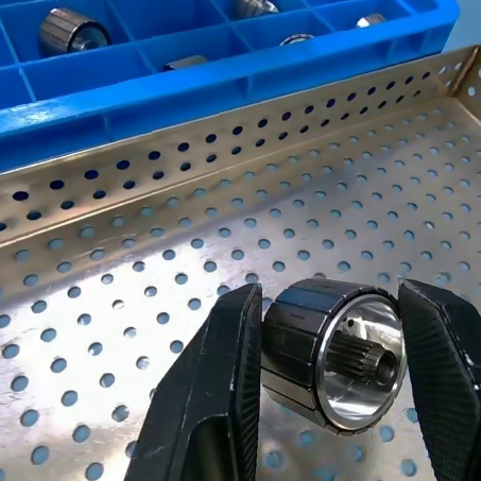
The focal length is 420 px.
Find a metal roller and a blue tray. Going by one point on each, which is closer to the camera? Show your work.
Metal roller: at (347, 342), depth ≈ 9.7 cm
Blue tray: at (22, 108), depth ≈ 16.0 cm
Depths: 9.7 < 16.0
Closer: metal roller
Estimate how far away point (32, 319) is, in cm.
17.6
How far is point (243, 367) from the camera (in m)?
0.07
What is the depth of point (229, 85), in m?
0.20
